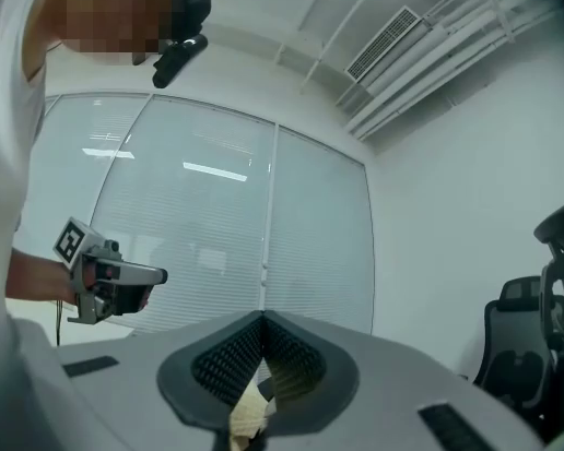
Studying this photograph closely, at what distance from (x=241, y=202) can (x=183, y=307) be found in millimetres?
726

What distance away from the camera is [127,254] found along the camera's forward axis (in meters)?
0.682

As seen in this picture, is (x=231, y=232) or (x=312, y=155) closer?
(x=231, y=232)

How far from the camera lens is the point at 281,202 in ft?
3.879

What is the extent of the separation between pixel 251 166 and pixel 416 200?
1.535 metres

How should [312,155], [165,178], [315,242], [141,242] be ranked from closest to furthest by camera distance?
[141,242] < [165,178] < [315,242] < [312,155]

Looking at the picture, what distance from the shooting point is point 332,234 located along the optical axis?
1314 millimetres

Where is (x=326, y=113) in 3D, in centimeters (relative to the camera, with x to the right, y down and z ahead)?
(54.7, -135.3, 176.2)

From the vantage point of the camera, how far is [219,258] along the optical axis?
905 mm

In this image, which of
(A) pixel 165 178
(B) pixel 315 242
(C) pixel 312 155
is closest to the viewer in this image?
(A) pixel 165 178

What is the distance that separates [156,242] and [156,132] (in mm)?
809

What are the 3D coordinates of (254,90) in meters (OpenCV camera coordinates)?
(-0.256, -1.374, 1.391)

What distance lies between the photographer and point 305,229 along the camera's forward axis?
3.972ft

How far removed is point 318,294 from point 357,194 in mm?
1055

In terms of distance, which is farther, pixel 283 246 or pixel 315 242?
pixel 315 242

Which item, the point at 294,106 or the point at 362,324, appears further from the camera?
the point at 294,106

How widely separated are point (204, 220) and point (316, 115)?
1.657 metres

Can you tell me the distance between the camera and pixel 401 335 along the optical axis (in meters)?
1.080

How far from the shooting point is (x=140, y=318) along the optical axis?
24.72 inches

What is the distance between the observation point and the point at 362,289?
132.0cm

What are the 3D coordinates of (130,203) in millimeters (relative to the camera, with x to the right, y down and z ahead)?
(-892, -142, 749)

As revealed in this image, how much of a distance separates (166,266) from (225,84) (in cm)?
168.6

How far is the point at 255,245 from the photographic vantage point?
1.019 m
